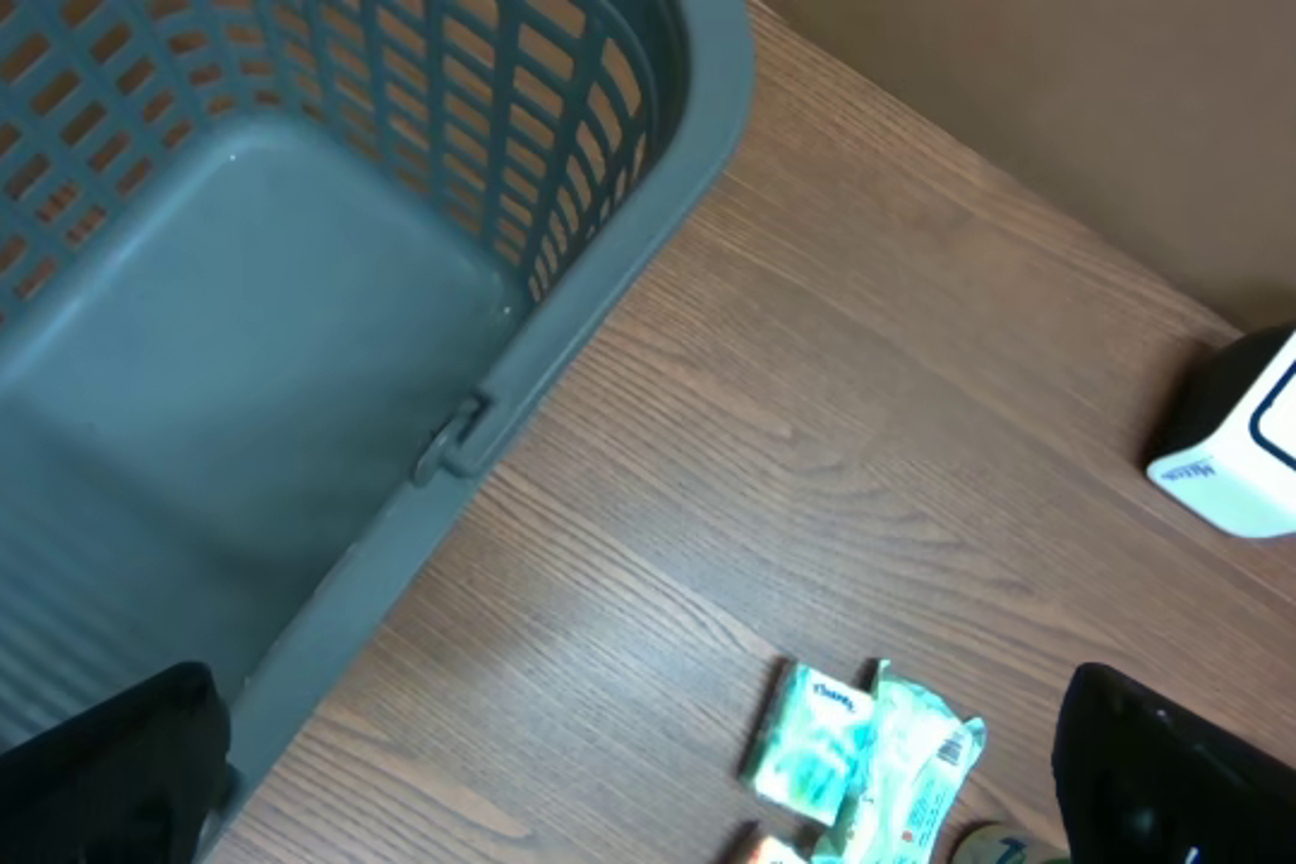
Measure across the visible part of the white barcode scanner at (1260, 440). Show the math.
Physical size ≈ 13.1 cm
Opposite edges: (1260, 332), (1260, 536)
Apparent size = 536 - 332 = 204 px
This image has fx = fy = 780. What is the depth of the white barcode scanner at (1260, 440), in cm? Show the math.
Depth = focal length · physical size / apparent size = 780 · 13.1 / 204 = 50.1 cm
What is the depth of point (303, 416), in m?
0.431
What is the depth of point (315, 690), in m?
0.179
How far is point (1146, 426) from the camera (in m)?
0.534
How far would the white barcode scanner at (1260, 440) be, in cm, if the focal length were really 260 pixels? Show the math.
Depth = focal length · physical size / apparent size = 260 · 13.1 / 204 = 16.7 cm
